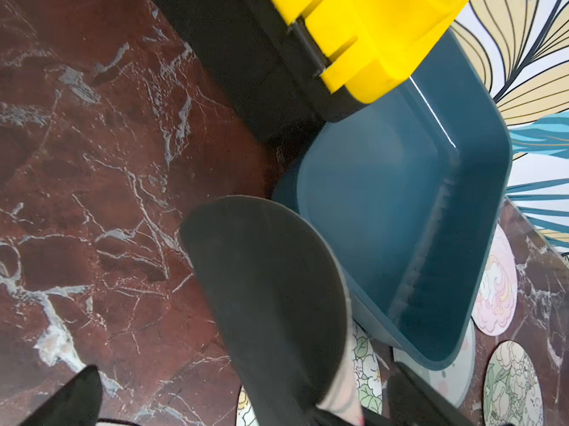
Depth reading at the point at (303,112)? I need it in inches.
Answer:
9.0
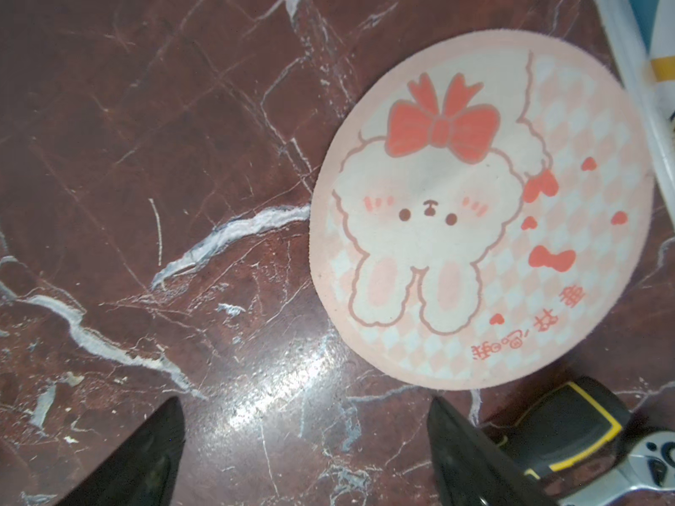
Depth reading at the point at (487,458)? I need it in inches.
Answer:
2.9
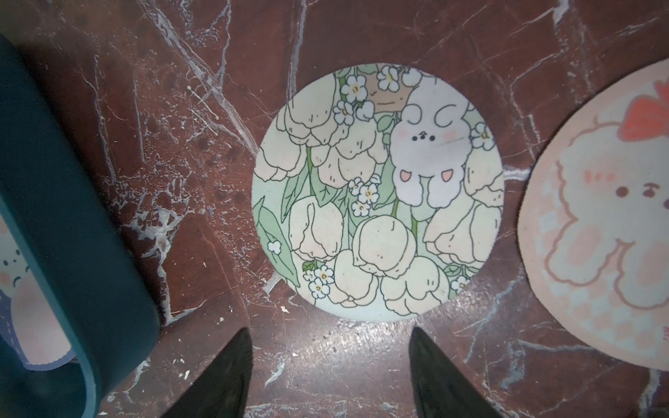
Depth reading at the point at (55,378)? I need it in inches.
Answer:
10.8
